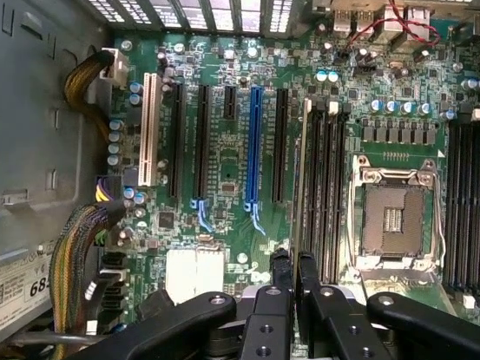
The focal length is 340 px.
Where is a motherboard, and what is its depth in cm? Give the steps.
Position in the image: (253, 147)
Edge pixels: (109, 168), (460, 173)
Span in pixels = sqrt((460 - 109)^2 + (173 - 168)^2) = 351 px
True span ≈ 28.5 cm
Distance = focal length * true span / span in pixels = 340 * 28.5 / 351 = 27.6 cm
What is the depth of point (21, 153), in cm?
18.1
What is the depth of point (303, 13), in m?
0.266
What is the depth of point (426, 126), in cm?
28.0
